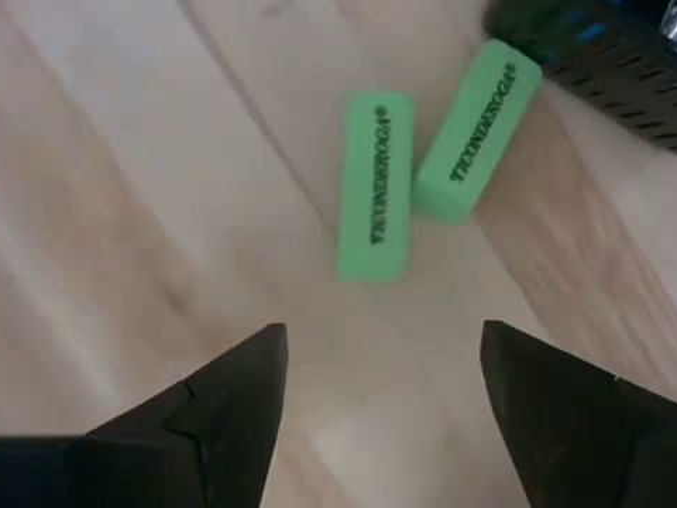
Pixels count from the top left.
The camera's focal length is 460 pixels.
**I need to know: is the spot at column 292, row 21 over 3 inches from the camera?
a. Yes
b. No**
a

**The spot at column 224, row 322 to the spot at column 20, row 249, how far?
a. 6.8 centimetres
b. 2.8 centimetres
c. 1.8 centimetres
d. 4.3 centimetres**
a

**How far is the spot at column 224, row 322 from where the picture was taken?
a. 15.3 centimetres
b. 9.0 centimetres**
a

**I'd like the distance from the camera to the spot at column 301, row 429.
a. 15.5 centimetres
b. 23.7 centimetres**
a

